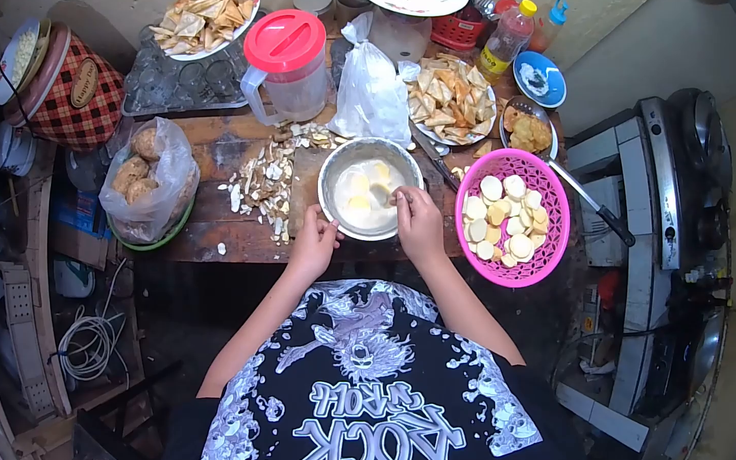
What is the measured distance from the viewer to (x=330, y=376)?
0.252m

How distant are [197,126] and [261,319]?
490mm

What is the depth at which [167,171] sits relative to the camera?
0.448 metres

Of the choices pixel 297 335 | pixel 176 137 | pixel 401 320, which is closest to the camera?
pixel 297 335

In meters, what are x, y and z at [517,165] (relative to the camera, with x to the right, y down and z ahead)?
(0.317, -0.130, 0.602)

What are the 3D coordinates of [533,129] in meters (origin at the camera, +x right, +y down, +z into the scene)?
(0.350, -0.204, 0.571)

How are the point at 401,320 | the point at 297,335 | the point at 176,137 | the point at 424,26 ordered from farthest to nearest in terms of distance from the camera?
the point at 424,26 > the point at 176,137 > the point at 401,320 > the point at 297,335

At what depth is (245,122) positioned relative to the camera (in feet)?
2.063

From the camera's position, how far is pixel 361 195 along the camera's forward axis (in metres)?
0.592

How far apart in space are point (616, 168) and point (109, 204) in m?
1.837

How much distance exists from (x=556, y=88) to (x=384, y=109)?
0.458 metres

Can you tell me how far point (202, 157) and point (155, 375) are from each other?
4.095ft

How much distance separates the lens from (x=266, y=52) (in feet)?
1.309

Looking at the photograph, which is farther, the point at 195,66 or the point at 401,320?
the point at 195,66

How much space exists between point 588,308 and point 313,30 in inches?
77.00

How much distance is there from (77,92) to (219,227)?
51.7cm

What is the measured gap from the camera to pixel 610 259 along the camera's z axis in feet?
4.391

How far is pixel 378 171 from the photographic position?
597mm

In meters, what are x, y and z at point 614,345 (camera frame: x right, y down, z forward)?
(1.394, 0.689, 1.288)

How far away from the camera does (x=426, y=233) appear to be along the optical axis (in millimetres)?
445

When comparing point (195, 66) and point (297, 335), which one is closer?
point (297, 335)

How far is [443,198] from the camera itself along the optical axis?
2.047 ft
